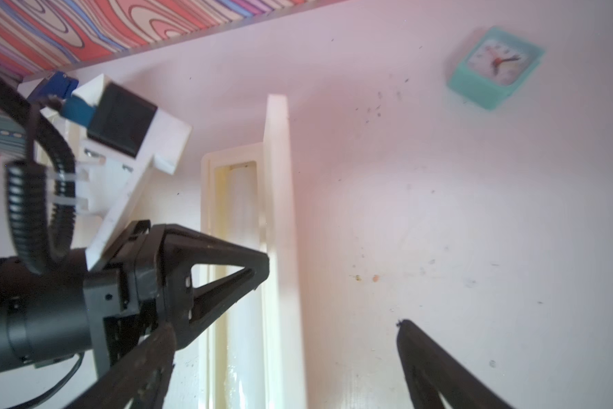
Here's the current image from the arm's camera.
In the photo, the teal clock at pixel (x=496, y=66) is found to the right of the gripper.
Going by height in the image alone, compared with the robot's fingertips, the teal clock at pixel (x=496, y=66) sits higher.
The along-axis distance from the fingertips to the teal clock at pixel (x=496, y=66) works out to 9.8 inches.
